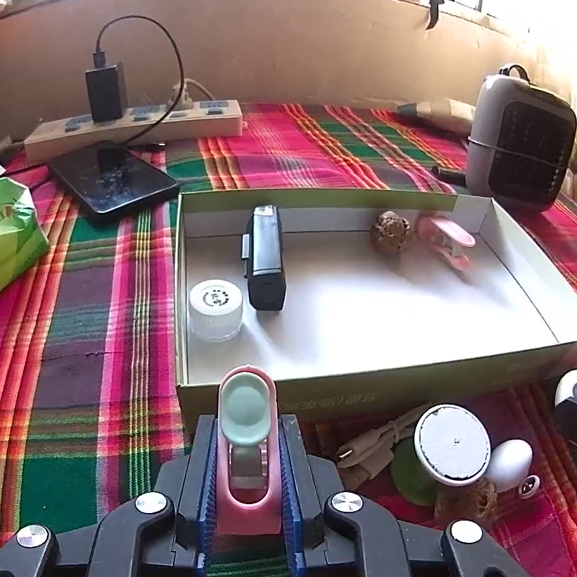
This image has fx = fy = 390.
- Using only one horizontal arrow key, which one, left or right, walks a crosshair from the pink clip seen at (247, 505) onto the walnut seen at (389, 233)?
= right
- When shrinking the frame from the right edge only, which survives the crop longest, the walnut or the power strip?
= the power strip
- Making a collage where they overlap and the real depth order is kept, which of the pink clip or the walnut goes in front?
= the pink clip
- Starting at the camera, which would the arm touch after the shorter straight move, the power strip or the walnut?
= the walnut
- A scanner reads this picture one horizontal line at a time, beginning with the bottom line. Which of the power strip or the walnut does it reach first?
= the walnut
